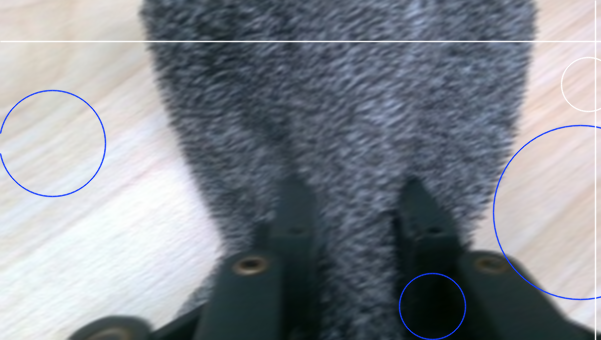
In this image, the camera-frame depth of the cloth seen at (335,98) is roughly 8.9 cm.
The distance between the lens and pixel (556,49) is 13.5 cm.
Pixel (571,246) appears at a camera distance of 11.7 cm.
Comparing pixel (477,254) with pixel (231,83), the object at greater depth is pixel (231,83).
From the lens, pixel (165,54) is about 9.5 cm away.
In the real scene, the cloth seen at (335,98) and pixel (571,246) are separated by 9.0 cm, point to point.
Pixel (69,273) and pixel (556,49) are 17.1 cm apart.
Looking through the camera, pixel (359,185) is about 8.4 cm away.
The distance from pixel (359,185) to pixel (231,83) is 4.0 cm.
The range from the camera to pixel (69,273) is 10.9 cm.
